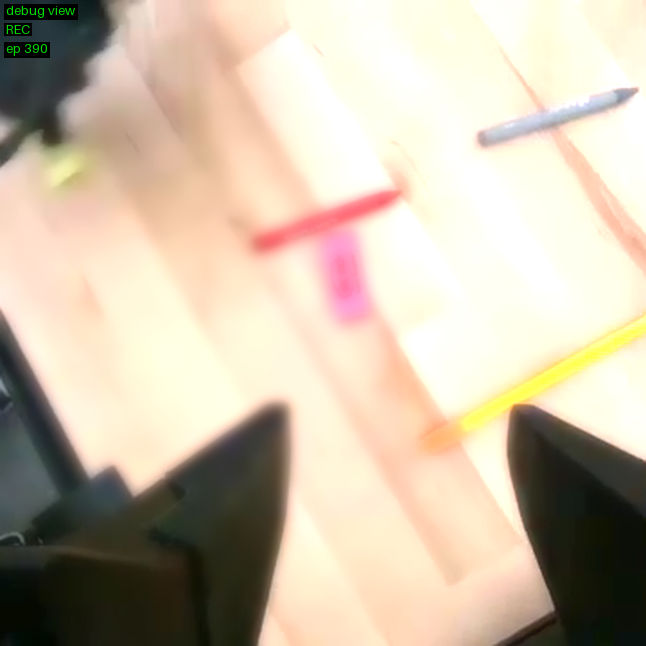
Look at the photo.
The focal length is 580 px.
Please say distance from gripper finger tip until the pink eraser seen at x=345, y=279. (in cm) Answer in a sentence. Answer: The pink eraser seen at x=345, y=279 lies roughly 21.9 cm from the fingertips.
